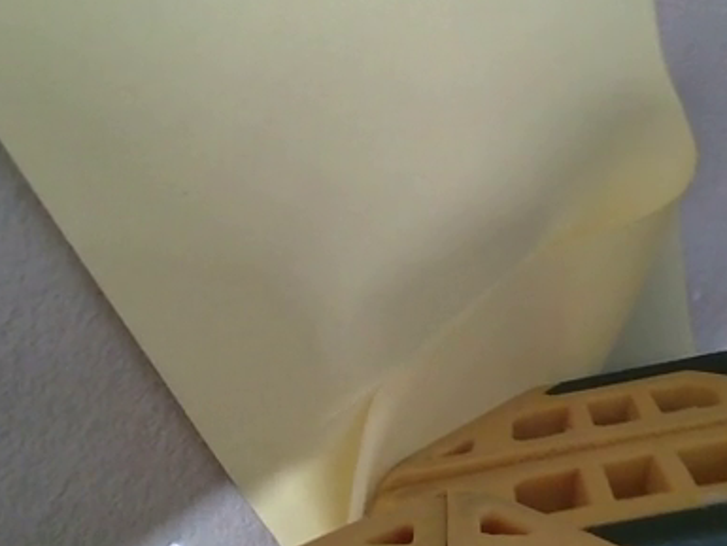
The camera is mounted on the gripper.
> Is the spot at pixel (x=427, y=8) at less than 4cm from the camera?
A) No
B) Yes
A
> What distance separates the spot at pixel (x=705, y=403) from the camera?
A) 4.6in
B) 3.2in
A
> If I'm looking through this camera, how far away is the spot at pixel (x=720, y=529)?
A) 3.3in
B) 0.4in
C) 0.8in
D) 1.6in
A
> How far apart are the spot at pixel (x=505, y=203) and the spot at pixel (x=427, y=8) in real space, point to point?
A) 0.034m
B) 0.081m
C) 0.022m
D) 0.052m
A
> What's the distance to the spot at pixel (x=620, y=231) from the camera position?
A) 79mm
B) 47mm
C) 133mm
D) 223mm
C
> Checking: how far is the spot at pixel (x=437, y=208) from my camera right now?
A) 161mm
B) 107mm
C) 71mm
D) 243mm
B
